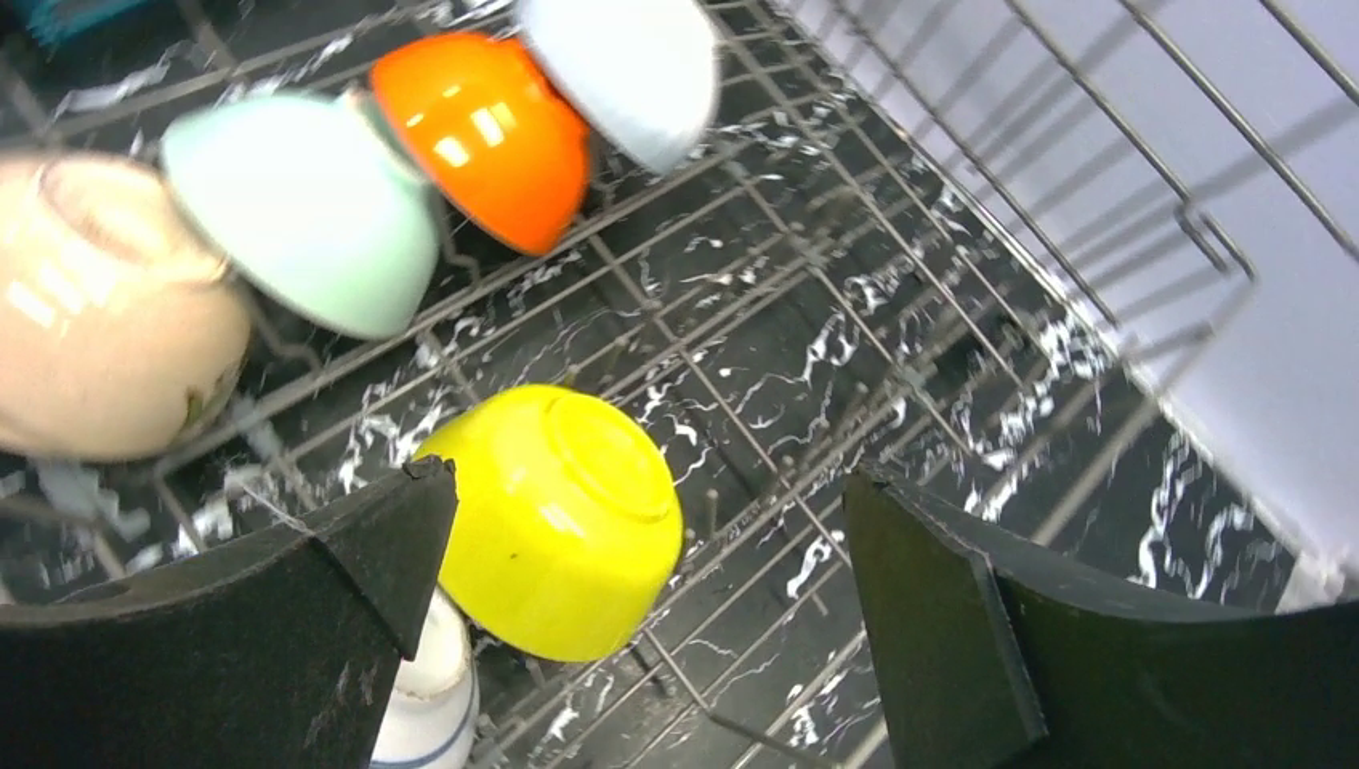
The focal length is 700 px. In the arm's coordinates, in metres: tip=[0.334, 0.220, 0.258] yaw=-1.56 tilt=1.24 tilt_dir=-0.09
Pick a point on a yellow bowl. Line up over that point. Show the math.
Yellow bowl: pixel (568, 524)
Where the gripper would land: (579, 536)
Error right in the picture ≈ -0.005 m
Error up in the picture ≈ 0.003 m
Picture right, in the arm's axes = (cos(yaw), sin(yaw)) = (cos(-1.56), sin(-1.56)) = (0.011, -1.000)
Picture up, in the arm's axes = (-sin(yaw), cos(yaw)) = (1.000, 0.011)
Move = error right × picture right + error up × picture up = -0.005 × (0.011, -1.000) + 0.003 × (1.000, 0.011) = (0.003, 0.005) m
New position = tip + move = (0.334, 0.220) + (0.003, 0.005) = (0.337, 0.225) m
Length of the move = √(0.003² + 0.005²) = 0.006 m
Lined up before the move (within 0.02 m)? 0.006 < 0.02, so yes
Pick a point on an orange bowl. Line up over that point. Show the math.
Orange bowl: pixel (492, 135)
Where the gripper would land: (579, 536)
Error right in the picture ≈ -0.042 m
Error up in the picture ≈ 0.175 m
Picture right, in the arm's axes = (cos(yaw), sin(yaw)) = (cos(-1.56), sin(-1.56)) = (0.011, -1.000)
Picture up, in the arm's axes = (-sin(yaw), cos(yaw)) = (1.000, 0.011)
Move = error right × picture right + error up × picture up = -0.042 × (0.011, -1.000) + 0.175 × (1.000, 0.011) = (0.175, 0.044) m
New position = tip + move = (0.334, 0.220) + (0.175, 0.044) = (0.509, 0.264) m
Length of the move = √(0.175² + 0.044²) = 0.180 m
Lined up before the move (within 0.02 m)? 0.180 ≥ 0.02, so no
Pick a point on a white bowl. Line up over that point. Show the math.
White bowl: pixel (625, 52)
Where the gripper would land: (579, 536)
Error right in the picture ≈ 0.014 m
Error up in the picture ≈ 0.226 m
Picture right, in the arm's axes = (cos(yaw), sin(yaw)) = (cos(-1.56), sin(-1.56)) = (0.011, -1.000)
Picture up, in the arm's axes = (-sin(yaw), cos(yaw)) = (1.000, 0.011)
Move = error right × picture right + error up × picture up = 0.014 × (0.011, -1.000) + 0.226 × (1.000, 0.011) = (0.226, -0.012) m
New position = tip + move = (0.334, 0.220) + (0.226, -0.012) = (0.560, 0.208) m
Length of the move = √(0.226² + (-0.012)²) = 0.226 m
Lined up before the move (within 0.02 m)? 0.226 ≥ 0.02, so no
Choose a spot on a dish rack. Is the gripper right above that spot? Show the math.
Dish rack: pixel (808, 252)
Where the gripper would land: (579, 536)
Error right in the picture ≈ 0.171 m
Error up in the picture ≈ 0.220 m
Picture right, in the arm's axes = (cos(yaw), sin(yaw)) = (cos(-1.56), sin(-1.56)) = (0.011, -1.000)
Picture up, in the arm's axes = (-sin(yaw), cos(yaw)) = (1.000, 0.011)
Move = error right × picture right + error up × picture up = 0.171 × (0.011, -1.000) + 0.220 × (1.000, 0.011) = (0.222, -0.169) m
New position = tip + move = (0.334, 0.220) + (0.222, -0.169) = (0.556, 0.051) m
Length of the move = √(0.222² + (-0.169)²) = 0.279 m
Lined up (within 0.02 m)? 0.279 ≥ 0.02, so no
